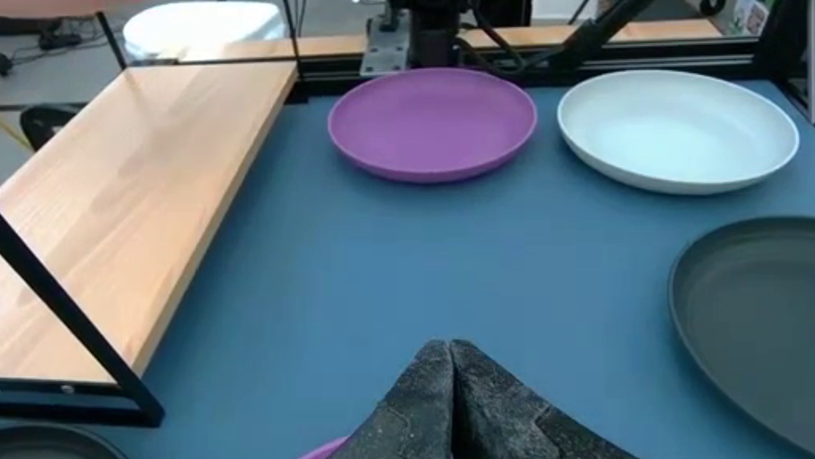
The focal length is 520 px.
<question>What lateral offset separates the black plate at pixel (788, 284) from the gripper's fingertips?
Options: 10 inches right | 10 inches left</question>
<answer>10 inches right</answer>
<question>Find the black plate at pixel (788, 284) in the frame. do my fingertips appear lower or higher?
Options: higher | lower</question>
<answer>lower</answer>
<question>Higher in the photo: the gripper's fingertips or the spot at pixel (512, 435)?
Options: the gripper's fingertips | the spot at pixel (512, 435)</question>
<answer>the gripper's fingertips</answer>
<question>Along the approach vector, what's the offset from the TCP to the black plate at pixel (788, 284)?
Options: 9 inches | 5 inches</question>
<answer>9 inches</answer>
